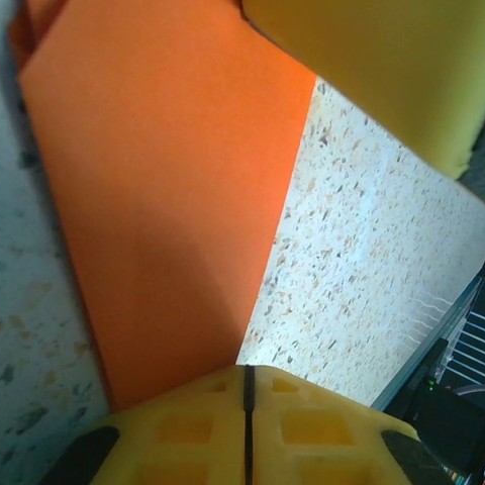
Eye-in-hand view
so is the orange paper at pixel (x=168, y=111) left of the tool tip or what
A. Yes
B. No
A. Yes
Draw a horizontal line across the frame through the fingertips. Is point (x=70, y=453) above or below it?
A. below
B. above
A. below
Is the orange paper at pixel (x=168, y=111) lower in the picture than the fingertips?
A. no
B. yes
A. no
